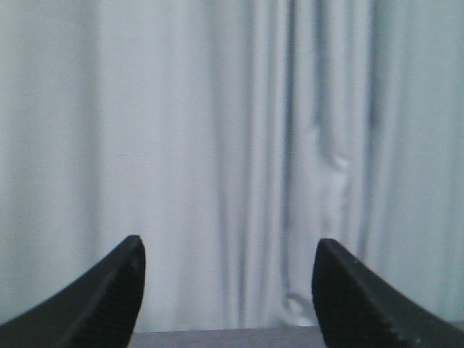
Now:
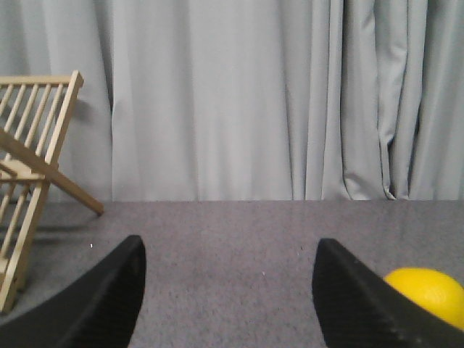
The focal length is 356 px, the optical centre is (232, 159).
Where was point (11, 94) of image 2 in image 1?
out of view
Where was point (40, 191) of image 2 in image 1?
out of view
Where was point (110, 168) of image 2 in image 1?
out of view
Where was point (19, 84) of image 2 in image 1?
out of view
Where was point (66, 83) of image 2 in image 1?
out of view
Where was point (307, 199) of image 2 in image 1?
[244, 326]
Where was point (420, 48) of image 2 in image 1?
[363, 160]
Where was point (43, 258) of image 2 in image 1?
out of view
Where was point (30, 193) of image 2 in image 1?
out of view
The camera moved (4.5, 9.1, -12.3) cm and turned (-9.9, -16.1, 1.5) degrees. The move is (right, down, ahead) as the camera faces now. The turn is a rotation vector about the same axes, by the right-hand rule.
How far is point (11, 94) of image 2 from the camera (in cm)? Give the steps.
In image 1: out of view, so can't triangulate
Estimated depth ~ 62.9 cm
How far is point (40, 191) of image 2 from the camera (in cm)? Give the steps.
In image 1: out of view, so can't triangulate
Estimated depth ~ 50.6 cm
